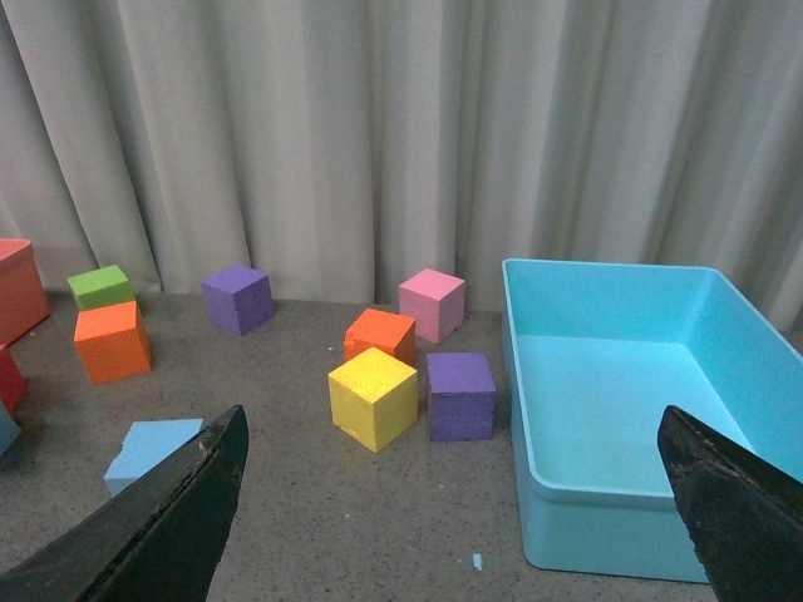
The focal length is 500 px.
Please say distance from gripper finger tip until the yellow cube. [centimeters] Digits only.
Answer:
34.5
